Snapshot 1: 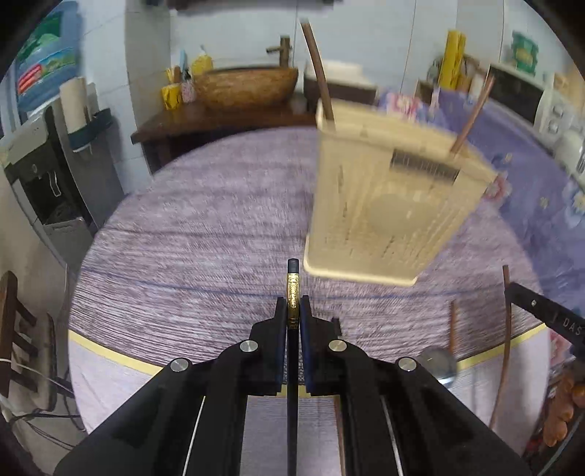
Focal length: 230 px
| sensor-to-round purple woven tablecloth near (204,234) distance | 10.2 in. |
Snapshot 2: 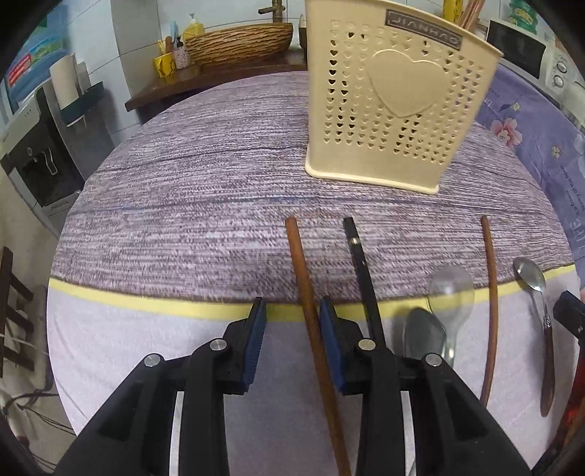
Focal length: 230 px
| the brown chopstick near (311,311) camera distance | 4.9 in. |
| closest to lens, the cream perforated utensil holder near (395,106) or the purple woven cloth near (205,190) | The cream perforated utensil holder. |
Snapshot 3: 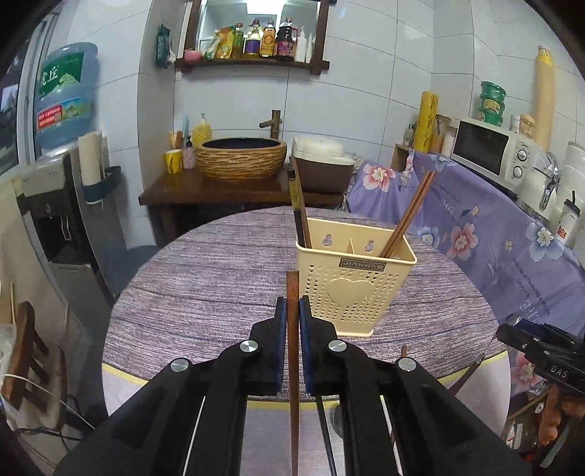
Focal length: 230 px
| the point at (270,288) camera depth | 15.3 in. |
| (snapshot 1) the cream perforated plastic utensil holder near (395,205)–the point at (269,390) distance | 5.6 in. |
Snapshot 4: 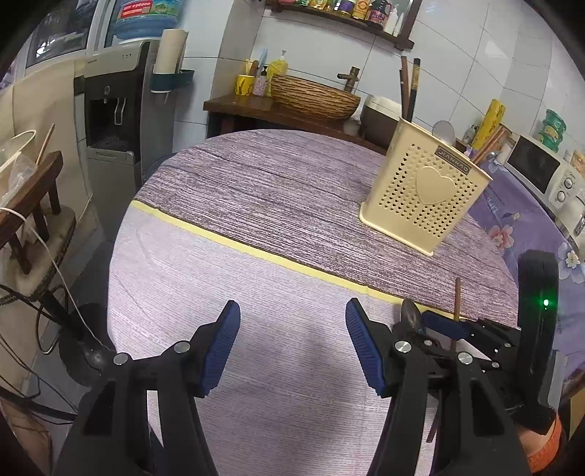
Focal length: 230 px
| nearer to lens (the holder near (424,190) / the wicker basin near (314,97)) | The holder. |
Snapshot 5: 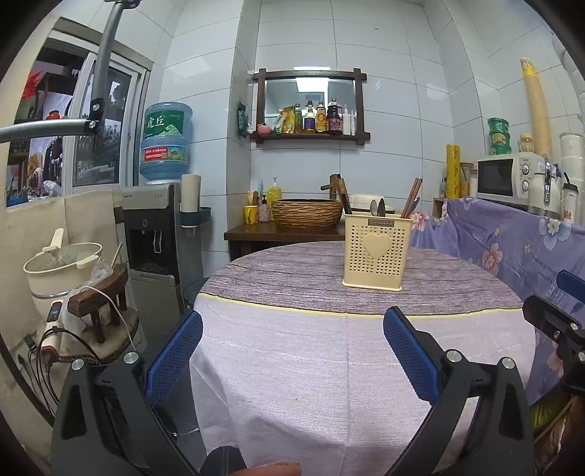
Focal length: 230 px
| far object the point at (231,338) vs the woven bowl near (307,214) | The woven bowl near (307,214). |
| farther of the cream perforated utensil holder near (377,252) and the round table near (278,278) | The round table. |
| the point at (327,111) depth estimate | 47.4 in. |
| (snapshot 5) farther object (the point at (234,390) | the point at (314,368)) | The point at (314,368). |
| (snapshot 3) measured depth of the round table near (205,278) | 15.3 in. |
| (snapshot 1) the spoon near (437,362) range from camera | 6.5 in. |
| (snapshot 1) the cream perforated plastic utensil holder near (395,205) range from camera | 5.9 in. |
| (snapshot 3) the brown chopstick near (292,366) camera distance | 4.8 in. |
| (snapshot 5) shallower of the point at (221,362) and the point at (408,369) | The point at (408,369). |
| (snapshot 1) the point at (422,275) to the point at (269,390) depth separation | 6.9 in. |
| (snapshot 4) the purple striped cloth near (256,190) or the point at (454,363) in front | The point at (454,363). |
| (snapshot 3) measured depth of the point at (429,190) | 36.6 in. |
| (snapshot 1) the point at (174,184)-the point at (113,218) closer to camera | The point at (113,218). |
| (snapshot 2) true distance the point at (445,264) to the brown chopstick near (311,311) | 4.3 in. |
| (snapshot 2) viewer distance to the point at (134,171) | 8.3 in. |
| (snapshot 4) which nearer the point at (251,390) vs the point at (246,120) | The point at (251,390). |
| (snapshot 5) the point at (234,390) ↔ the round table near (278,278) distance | 12.7 in. |
